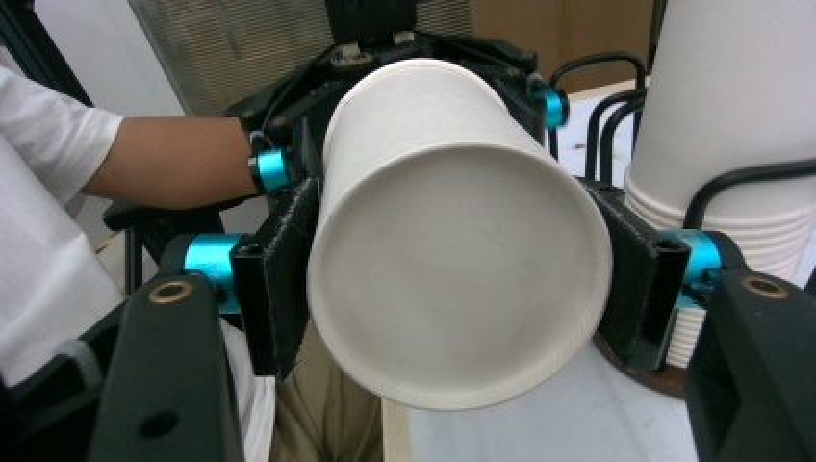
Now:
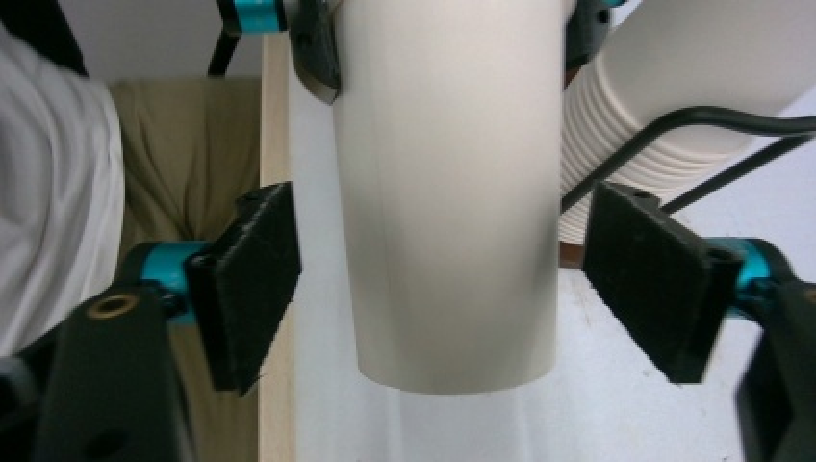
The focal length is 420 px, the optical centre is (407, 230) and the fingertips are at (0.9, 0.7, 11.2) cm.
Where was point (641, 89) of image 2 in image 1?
[667, 183]
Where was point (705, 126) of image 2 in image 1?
[741, 186]
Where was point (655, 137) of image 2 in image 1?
[702, 214]
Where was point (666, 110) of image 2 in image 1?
[699, 189]
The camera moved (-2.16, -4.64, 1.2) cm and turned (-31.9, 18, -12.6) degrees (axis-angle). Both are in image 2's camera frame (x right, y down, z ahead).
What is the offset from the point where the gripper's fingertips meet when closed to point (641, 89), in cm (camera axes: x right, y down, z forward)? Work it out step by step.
Match in image 1: (667, 183)
Lens distortion: small
With the camera's turn undone = (667, 183) rotated by (31.9, -18, 12.6) degrees = (570, -17)
Disparity in y = -17 - 89 = -106 px
Pixels from centre = -17 - 230 = -247 px
Depth = (focal length · move down - pixels from centre · move ahead) / disparity = (420 · (-4.64) - (-247) · 1.2) / (-106) = (-1948.8 - (-296.4)) / (-106) = -1652.4 / (-106) = 15.6 cm
Right of the camera = (x - centre x) · depth / focal length = (641 - 407) · 15.6 / 420 = 8.7 cm
Down from the camera = (y - centre y) · depth / focal length = (89 - 230) · 15.6 / 420 = -5.2 cm
From the fingertips = (right, down, depth) - fingertips = (8.7, -5.2, 15.6) - (0.9, 0.7, 11.2) = (7.8, -5.9, 4.4) cm
Between the fingers? no
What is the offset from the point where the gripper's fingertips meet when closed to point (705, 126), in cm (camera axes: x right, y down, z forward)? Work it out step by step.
Match in image 1: (741, 186)
Lens distortion: small
With the camera's turn undone = (741, 186) rotated by (31.9, -18, 12.6) degrees = (626, 10)
Disparity in y = 10 - 126 = -116 px
Pixels from centre = 10 - 230 = -220 px
Depth = (focal length · move down - pixels from centre · move ahead) / disparity = (420 · (-4.64) - (-220) · 1.2) / (-116) = (-1948.8 - (-264)) / (-116) = -1684.8 / (-116) = 14.5 cm
Right of the camera ≈ 10.4 cm
Down from the camera ≈ -3.7 cm
From the fingertips = (right, down, depth) - fingertips = (10.4, -3.7, 14.5) - (0.9, 0.7, 11.2) = (9.5, -4.4, 3.3) cm
Between the fingers? no
